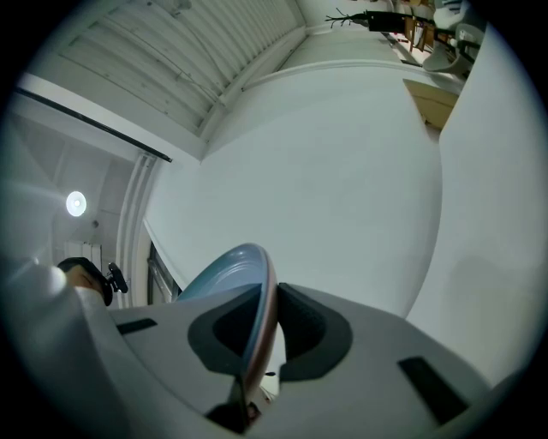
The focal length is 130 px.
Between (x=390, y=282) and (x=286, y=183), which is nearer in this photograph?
(x=390, y=282)

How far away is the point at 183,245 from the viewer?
38.20 inches

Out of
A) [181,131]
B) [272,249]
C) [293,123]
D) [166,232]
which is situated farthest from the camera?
[166,232]

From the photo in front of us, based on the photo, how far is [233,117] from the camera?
3.438 feet

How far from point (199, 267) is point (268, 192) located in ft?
2.345

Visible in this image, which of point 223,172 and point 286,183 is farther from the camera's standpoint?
point 223,172

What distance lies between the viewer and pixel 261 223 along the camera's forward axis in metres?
0.653

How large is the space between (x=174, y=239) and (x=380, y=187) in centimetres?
161.2

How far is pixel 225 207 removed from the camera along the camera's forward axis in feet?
2.616

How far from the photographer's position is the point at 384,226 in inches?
16.00

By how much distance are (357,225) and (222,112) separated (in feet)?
5.488

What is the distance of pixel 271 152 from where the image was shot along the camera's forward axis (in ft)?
2.370

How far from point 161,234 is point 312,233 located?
178.2 cm

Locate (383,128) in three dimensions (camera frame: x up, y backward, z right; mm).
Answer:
(466, -452, 535)

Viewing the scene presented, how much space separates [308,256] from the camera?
1.706ft

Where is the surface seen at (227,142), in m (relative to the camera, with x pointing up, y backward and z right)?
(0.668, -0.965, -0.422)

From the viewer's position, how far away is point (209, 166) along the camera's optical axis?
3.295 ft

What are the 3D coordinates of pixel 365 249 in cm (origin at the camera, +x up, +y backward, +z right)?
(-10.9, -42.6, 33.4)

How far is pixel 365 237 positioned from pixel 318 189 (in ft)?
0.923

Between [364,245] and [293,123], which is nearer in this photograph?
[364,245]

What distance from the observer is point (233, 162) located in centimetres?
86.0

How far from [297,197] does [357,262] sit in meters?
0.376

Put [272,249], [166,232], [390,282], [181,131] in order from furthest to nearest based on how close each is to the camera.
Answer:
[166,232] → [181,131] → [272,249] → [390,282]
